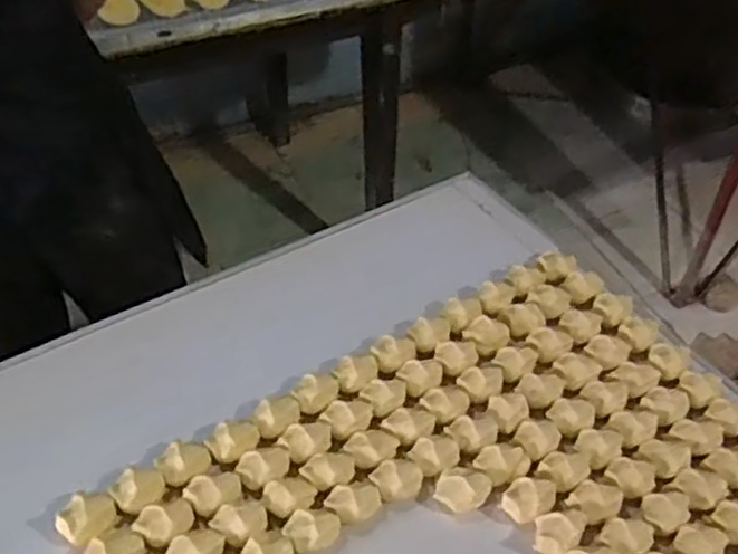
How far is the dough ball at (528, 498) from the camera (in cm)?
70.6
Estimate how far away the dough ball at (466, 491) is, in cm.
71.3
